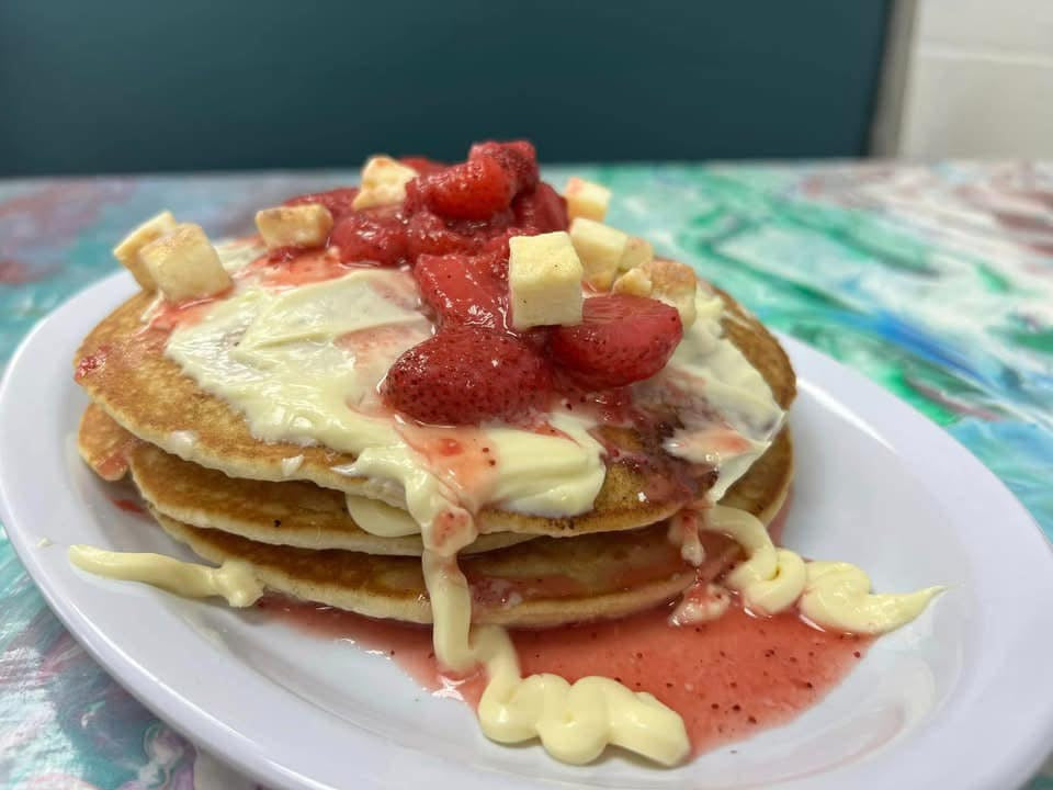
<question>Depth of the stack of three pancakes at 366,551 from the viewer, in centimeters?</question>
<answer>26.0</answer>
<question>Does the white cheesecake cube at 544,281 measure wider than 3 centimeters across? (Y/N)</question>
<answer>N</answer>
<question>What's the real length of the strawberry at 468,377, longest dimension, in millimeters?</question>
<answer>31</answer>
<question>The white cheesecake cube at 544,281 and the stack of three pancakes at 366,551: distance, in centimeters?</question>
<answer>6.0</answer>
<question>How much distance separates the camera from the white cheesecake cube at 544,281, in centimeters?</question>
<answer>26.0</answer>
